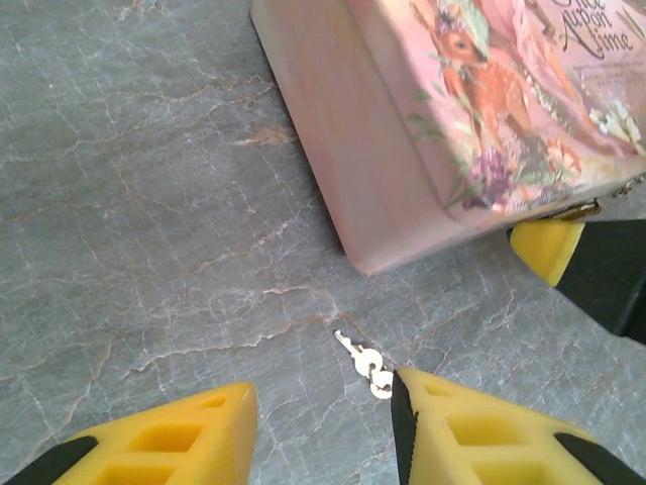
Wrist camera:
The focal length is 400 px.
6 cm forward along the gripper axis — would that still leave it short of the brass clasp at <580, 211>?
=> Yes.
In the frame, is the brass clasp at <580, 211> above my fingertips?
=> Yes.
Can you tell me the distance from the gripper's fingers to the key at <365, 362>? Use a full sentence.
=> The distance from the fingertips to the key at <365, 362> is 0.123 m.
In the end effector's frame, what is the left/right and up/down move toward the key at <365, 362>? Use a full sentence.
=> The in-plane displacement from the gripper axis to the key at <365, 362> amounts to 0.023 m right and 0.076 m down.
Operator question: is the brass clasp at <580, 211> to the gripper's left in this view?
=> No.
